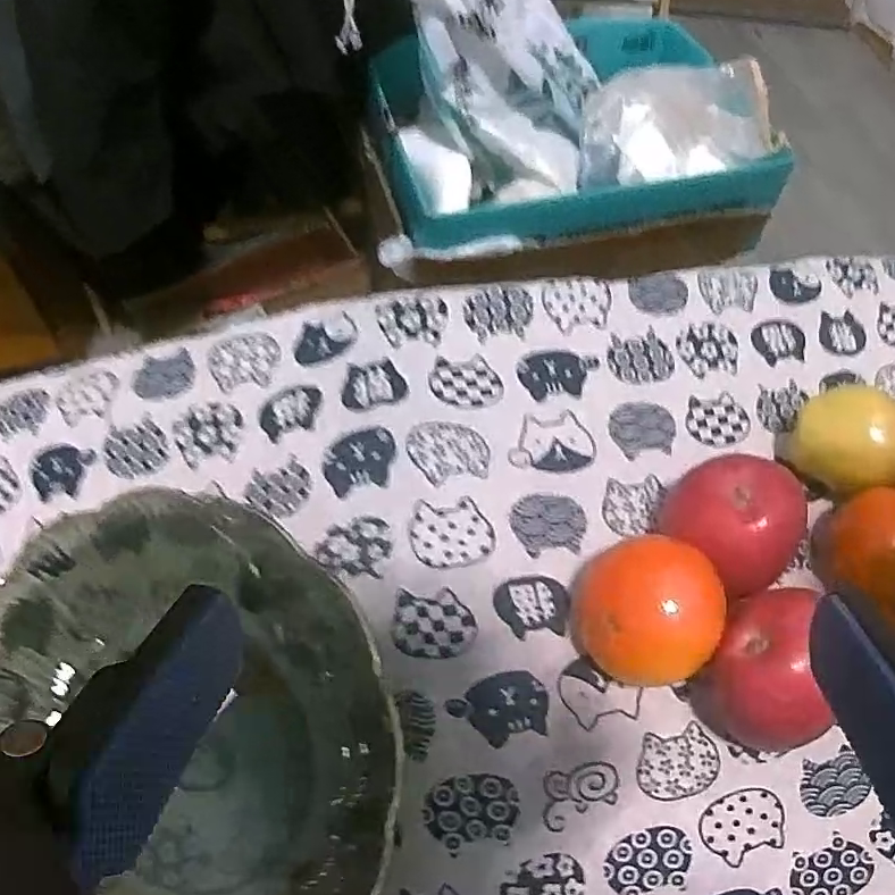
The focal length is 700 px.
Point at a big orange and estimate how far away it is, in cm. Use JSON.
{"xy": [649, 610], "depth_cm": 27.2}
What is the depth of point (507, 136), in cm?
56.2
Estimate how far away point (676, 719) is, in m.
0.30
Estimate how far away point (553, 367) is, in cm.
40.3
